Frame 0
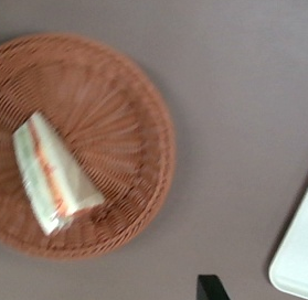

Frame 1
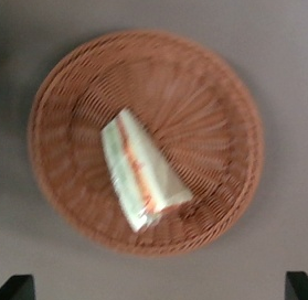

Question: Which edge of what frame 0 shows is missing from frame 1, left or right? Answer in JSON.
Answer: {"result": "right"}

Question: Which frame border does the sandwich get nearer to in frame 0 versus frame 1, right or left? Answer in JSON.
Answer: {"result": "left"}

